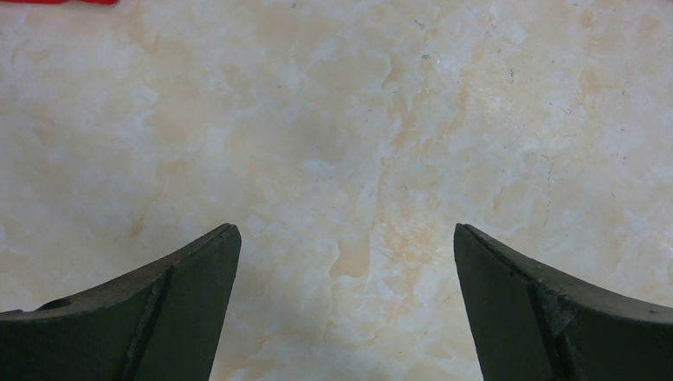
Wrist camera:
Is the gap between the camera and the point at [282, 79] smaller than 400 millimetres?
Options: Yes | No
Yes

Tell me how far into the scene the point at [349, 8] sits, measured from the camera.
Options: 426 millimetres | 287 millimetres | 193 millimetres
287 millimetres

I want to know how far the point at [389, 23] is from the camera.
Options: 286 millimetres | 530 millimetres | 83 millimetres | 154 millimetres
286 millimetres

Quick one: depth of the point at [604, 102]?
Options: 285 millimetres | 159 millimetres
285 millimetres

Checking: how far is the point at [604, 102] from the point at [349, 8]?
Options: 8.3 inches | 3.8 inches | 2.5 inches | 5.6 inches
8.3 inches

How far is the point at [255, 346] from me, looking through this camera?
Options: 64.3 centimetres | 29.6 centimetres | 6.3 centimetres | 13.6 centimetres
29.6 centimetres

